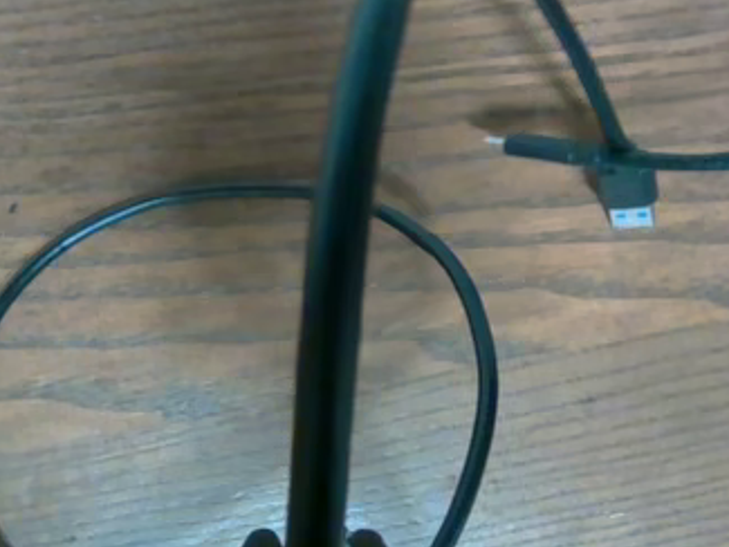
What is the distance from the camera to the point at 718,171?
23.9 cm

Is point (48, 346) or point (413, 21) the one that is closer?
point (48, 346)

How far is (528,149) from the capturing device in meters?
0.232

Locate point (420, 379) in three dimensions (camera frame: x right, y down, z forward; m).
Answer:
(0.016, 0.032, 0.220)

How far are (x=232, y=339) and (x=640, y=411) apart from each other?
12.7 centimetres

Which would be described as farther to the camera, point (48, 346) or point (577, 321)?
point (577, 321)

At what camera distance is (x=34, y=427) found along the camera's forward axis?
20.5 centimetres

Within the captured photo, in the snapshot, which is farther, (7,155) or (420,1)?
(420,1)

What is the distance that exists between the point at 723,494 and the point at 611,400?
0.151 feet

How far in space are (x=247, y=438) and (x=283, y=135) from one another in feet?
0.301

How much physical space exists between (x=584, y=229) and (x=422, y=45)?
2.99 inches

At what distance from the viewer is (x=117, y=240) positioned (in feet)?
0.700

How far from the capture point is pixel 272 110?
0.224 meters

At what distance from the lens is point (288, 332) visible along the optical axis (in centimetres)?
21.7

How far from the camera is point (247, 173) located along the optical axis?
221 mm

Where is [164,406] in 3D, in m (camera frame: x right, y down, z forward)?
(-0.059, 0.039, 0.210)

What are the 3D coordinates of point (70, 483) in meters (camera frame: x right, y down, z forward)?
(-0.086, 0.061, 0.204)

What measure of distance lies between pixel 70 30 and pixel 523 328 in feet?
0.540

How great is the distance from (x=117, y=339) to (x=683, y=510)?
0.589 feet

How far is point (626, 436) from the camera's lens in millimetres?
226

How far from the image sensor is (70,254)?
211 millimetres
